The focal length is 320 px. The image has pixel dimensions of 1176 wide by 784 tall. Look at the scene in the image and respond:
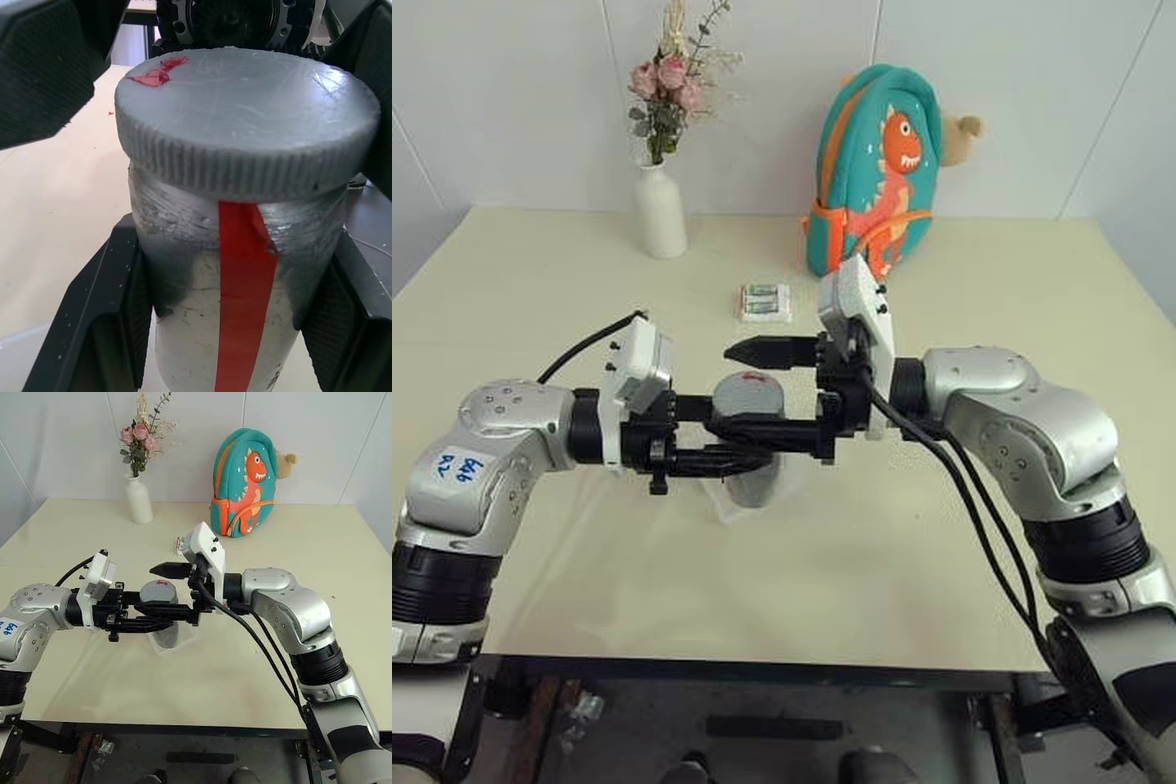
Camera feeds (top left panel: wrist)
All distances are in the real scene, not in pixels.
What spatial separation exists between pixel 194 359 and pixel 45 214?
0.27 meters

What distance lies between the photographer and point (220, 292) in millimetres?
61

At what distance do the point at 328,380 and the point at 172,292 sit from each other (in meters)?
0.04

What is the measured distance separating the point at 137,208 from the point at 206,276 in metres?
0.02

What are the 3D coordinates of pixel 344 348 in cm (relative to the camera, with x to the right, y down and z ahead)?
(2.9, 2.9, 6.1)

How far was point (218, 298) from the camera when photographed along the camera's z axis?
0.06 metres

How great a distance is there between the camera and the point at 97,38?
0.07 meters

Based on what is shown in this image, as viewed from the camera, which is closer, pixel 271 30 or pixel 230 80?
pixel 230 80

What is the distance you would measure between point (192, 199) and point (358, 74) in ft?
0.15

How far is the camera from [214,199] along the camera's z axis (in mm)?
53

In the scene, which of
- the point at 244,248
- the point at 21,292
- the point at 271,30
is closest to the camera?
the point at 244,248

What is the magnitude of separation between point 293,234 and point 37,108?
0.179 feet

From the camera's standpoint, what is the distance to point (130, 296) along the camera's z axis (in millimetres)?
62

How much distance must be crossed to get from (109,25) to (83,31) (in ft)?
0.04

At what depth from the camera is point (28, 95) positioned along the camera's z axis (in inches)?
2.40

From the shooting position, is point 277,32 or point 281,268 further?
point 277,32

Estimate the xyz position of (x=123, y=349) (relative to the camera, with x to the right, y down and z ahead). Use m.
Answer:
(-0.014, 0.030, 0.063)

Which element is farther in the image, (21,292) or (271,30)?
(21,292)

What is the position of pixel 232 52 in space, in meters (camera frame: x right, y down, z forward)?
(0.008, -0.032, 0.072)

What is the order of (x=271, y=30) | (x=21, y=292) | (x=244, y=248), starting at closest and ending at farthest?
(x=244, y=248) → (x=271, y=30) → (x=21, y=292)

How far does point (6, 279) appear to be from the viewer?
0.803ft

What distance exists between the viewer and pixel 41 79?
62mm

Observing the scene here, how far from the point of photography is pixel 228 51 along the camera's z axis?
73mm
